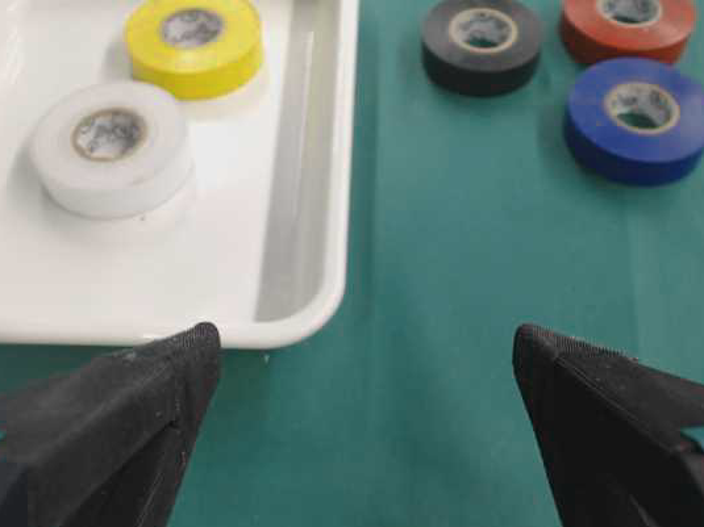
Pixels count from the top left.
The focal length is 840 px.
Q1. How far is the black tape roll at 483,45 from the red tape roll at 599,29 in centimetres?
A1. Approx. 6.4 cm

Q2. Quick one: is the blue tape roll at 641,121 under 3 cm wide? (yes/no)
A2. No

